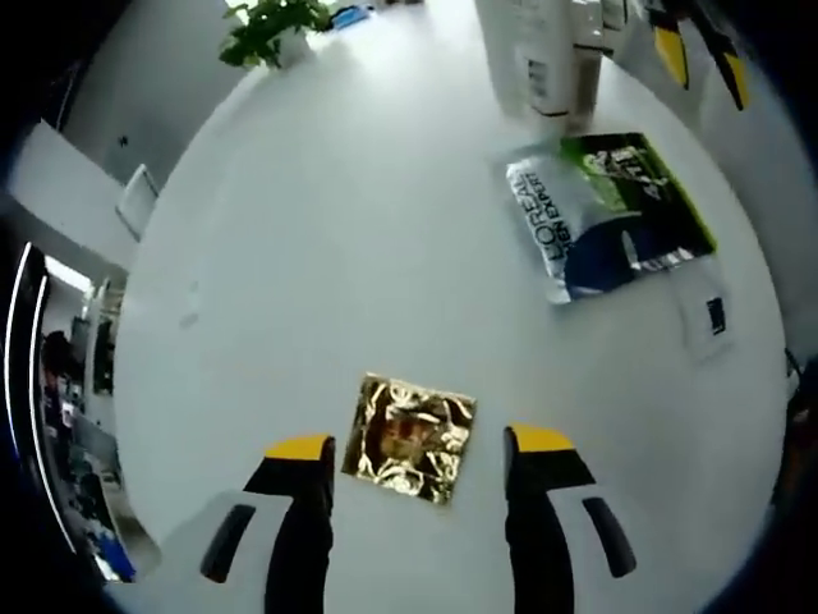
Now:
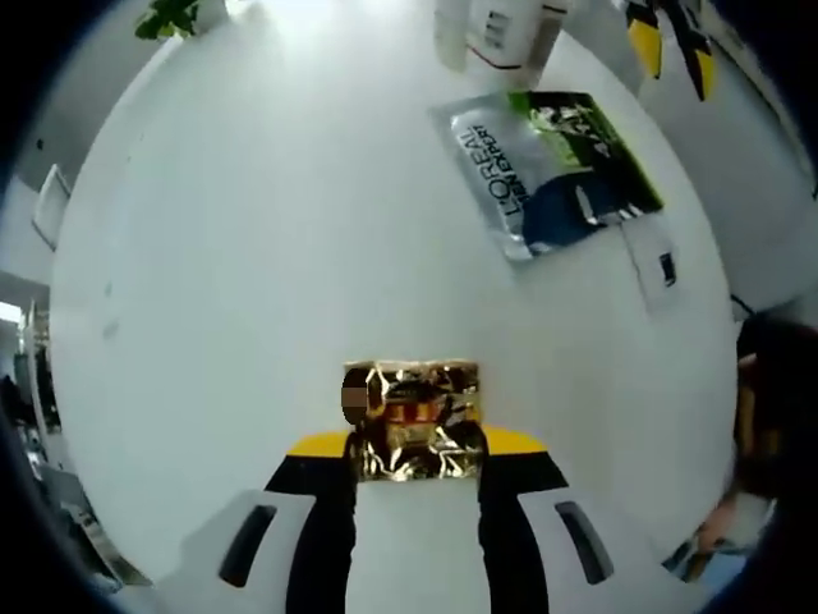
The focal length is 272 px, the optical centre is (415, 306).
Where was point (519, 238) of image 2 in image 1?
[560, 282]
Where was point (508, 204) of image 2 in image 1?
[552, 249]
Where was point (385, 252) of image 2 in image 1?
[436, 288]
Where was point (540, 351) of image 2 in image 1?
[568, 393]
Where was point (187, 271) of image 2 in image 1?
[265, 282]
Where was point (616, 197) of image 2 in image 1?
[664, 242]
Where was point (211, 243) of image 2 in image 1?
[290, 262]
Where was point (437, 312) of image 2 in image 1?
[475, 346]
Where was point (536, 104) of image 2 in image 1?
[591, 148]
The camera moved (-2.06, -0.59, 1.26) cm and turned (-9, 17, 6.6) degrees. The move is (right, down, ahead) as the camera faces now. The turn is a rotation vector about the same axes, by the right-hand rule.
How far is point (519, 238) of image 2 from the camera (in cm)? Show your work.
Same point in image 1: (560, 282)
Lens distortion: too large to triangulate
Depth ≈ 13.0 cm
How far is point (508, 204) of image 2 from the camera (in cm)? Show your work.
Same point in image 1: (552, 249)
Lens distortion: too large to triangulate
Depth ≈ 13.2 cm
